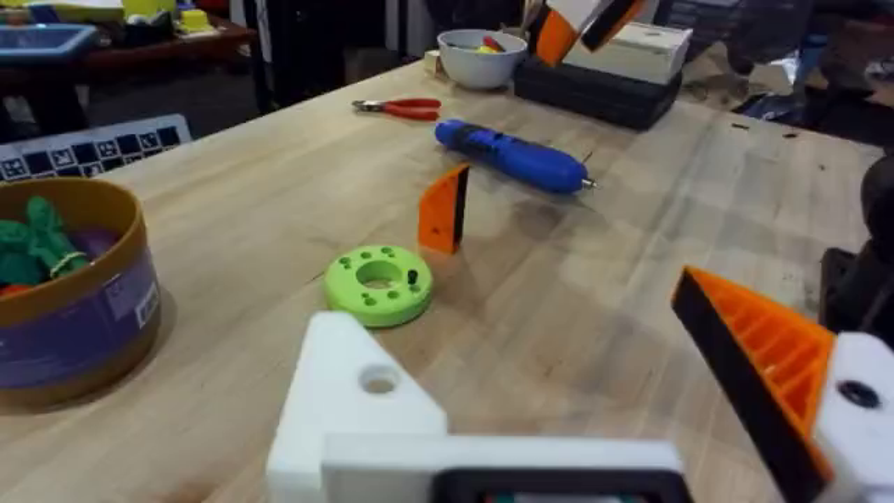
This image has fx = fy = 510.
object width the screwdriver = 4.4 cm
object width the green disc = 8.5 cm
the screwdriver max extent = 21.8 cm
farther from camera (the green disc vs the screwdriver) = the screwdriver
